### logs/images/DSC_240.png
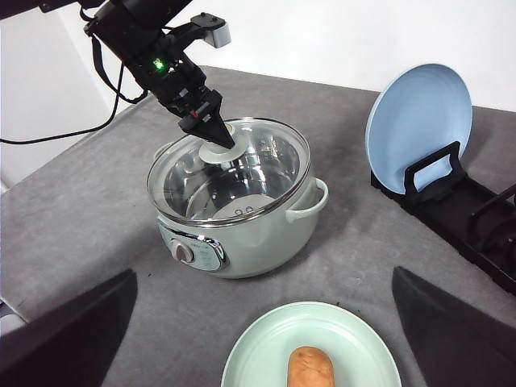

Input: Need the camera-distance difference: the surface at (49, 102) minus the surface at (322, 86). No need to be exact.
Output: 507 millimeters
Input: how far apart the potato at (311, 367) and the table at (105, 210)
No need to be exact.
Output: 510 millimeters
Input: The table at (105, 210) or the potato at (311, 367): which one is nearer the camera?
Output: the potato
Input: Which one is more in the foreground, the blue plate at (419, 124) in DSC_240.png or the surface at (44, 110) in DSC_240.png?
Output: the blue plate at (419, 124) in DSC_240.png
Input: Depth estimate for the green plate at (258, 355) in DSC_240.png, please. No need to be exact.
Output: 458 millimeters
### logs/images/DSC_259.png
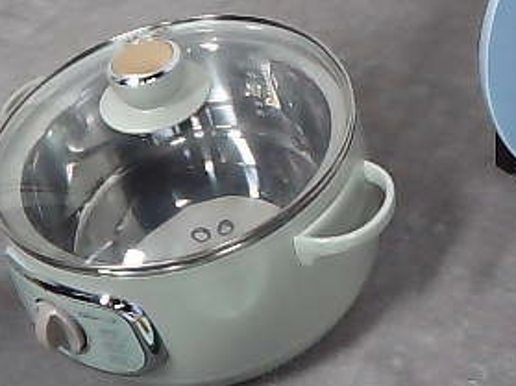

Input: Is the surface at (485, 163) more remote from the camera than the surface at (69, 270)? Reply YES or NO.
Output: YES
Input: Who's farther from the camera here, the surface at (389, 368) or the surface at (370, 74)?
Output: the surface at (370, 74)
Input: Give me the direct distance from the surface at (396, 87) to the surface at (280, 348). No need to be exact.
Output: 307 millimeters
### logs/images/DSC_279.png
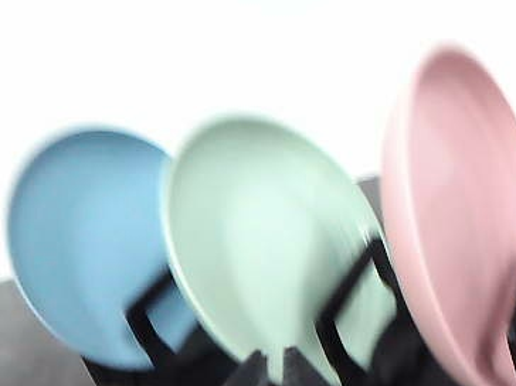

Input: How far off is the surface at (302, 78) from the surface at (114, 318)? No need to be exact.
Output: 356 millimeters
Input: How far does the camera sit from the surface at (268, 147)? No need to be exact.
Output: 484 millimeters
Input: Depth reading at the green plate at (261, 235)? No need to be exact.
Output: 459 millimeters
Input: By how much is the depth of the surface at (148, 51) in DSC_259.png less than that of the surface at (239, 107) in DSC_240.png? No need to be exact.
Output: 419 millimeters
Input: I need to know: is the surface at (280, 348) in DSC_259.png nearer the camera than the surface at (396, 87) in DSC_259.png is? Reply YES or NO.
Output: YES
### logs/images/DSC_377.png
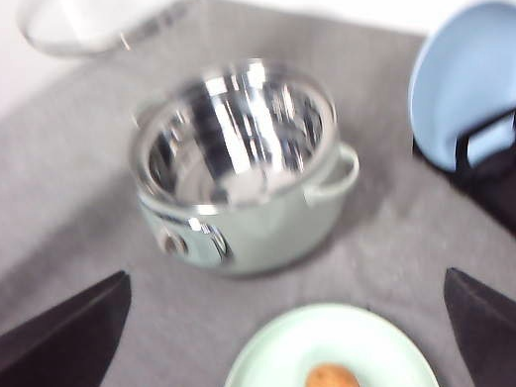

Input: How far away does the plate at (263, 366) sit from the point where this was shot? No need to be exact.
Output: 456 millimeters
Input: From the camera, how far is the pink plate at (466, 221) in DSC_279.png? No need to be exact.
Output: 402 millimeters
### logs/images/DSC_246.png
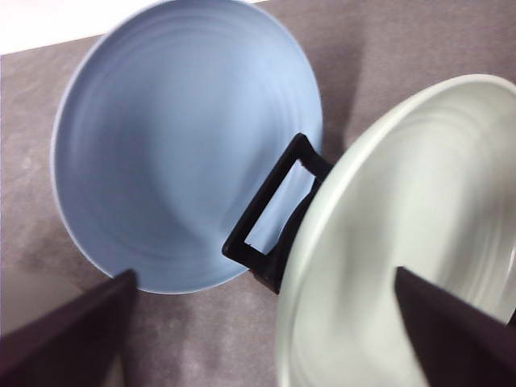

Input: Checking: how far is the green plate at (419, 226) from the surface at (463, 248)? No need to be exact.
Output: 39 millimeters
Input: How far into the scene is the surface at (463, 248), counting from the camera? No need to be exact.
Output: 216 millimeters
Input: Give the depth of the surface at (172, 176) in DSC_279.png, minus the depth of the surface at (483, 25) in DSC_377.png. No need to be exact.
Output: -102 millimeters
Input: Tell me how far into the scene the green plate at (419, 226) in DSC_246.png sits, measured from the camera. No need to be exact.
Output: 200 millimeters
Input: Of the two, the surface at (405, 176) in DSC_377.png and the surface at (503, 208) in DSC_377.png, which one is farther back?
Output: the surface at (405, 176) in DSC_377.png
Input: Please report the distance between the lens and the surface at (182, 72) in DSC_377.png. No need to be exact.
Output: 861 millimeters
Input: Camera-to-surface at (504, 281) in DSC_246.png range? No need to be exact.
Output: 218 millimeters
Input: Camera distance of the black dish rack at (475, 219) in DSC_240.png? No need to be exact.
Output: 482 millimeters
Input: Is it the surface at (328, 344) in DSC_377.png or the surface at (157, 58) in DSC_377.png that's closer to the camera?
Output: the surface at (328, 344) in DSC_377.png
